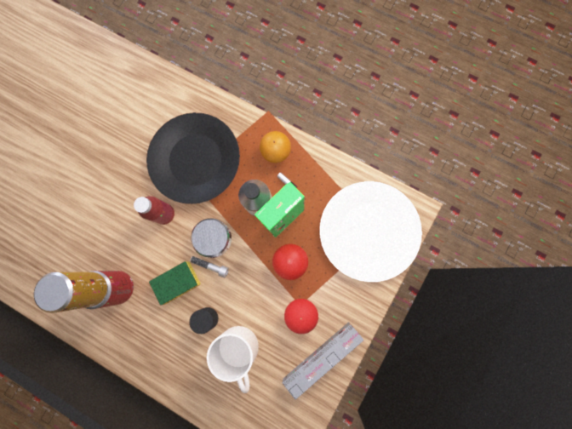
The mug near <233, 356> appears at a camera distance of 32.2 inches.
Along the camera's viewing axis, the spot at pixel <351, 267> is 32.5 inches out.
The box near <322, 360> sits 30.6 inches from the camera.
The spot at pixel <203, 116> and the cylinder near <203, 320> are 17.8 inches apart.
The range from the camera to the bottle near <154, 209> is 30.4 inches.
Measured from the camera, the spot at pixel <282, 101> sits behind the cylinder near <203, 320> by 43.0 inches.
